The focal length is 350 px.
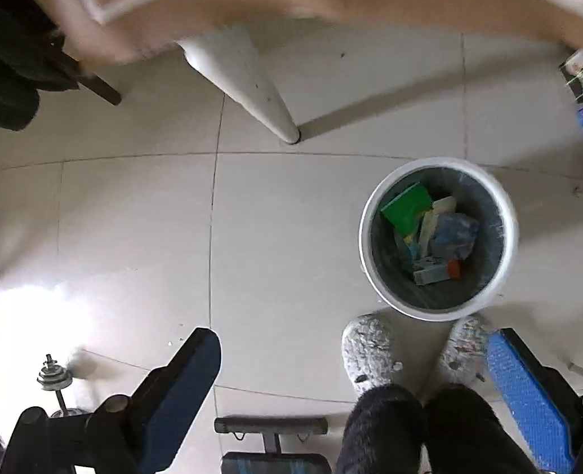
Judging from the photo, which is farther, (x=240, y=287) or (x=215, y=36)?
(x=240, y=287)

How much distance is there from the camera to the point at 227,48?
1.070 feet

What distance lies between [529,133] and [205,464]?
1.269 m

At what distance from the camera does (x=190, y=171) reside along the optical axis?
0.830 m

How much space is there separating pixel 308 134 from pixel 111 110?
0.619 m

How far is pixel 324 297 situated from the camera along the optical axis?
0.765m

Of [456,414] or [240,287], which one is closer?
[456,414]

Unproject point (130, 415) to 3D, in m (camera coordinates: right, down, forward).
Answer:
(-0.042, 0.044, 0.071)

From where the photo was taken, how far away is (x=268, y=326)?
792mm

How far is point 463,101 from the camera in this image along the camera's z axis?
2.282 feet

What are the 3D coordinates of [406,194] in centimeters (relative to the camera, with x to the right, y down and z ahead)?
(19.2, -7.3, 55.4)

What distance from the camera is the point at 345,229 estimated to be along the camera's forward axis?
0.755 m

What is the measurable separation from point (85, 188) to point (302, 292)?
71.8cm

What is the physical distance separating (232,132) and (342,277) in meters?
0.434

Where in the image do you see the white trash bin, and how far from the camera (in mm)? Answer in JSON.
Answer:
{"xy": [504, 211], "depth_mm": 448}

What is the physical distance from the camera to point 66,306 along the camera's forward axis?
0.925 m

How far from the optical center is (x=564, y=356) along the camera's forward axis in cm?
64.2
